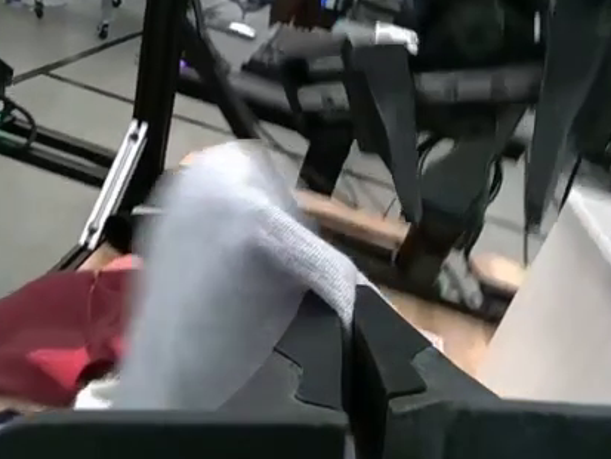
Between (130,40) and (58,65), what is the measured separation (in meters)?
0.941

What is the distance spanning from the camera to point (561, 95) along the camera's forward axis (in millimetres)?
186

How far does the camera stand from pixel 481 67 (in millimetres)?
221

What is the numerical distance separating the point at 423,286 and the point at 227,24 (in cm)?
92.3

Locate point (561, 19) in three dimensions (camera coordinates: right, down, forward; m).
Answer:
(0.100, -0.082, 0.191)

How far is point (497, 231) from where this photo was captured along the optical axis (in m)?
2.918

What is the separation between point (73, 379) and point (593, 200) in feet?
1.466

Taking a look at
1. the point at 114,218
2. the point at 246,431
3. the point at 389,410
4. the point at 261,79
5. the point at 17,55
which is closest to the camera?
the point at 246,431

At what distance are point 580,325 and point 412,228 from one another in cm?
27.0

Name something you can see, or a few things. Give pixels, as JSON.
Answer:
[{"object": "grey garment", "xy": [222, 282]}]

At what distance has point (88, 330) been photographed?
1.269ft

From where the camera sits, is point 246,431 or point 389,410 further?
point 389,410

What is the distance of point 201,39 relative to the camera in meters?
0.491

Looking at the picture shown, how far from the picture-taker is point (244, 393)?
0.206 feet

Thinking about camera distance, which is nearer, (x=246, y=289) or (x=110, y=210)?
(x=246, y=289)

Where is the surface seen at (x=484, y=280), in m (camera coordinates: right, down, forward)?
(0.238, 0.068, 0.651)

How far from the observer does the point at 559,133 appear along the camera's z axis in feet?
0.586

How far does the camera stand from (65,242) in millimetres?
1669
